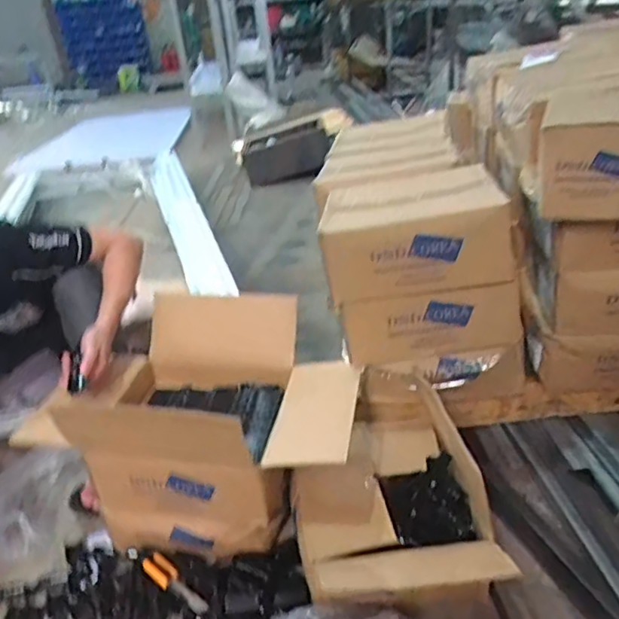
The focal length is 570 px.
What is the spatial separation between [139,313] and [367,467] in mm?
840

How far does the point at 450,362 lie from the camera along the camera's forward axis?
1.060m

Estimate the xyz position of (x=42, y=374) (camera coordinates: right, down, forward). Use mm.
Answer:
(-610, 149, 1313)

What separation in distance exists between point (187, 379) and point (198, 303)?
0.178m

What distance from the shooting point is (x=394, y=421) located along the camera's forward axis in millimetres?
1142

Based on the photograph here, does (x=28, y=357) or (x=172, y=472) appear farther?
(x=28, y=357)

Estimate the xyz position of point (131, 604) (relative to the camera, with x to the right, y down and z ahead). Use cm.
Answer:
(-29.5, 48.8, 95.1)

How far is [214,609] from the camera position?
3.011 ft

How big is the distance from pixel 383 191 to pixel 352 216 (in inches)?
3.95

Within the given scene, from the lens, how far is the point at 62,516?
116.4 centimetres

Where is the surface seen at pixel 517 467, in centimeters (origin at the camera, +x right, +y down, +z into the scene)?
(40.8, 30.9, 112.7)

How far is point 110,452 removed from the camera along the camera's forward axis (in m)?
0.924

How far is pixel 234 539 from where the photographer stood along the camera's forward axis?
977mm

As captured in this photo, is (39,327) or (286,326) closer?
(286,326)

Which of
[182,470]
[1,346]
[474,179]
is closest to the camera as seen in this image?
[182,470]

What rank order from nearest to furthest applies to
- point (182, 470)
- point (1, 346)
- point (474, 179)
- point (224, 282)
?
point (182, 470) → point (474, 179) → point (1, 346) → point (224, 282)

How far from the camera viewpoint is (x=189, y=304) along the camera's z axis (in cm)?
116.6

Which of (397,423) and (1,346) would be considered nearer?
(397,423)

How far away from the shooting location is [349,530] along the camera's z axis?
88.2cm

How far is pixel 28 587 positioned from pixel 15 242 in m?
0.627

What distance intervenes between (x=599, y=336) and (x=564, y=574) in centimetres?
40.1

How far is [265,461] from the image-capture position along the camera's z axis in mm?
1065

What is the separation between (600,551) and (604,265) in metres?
0.487
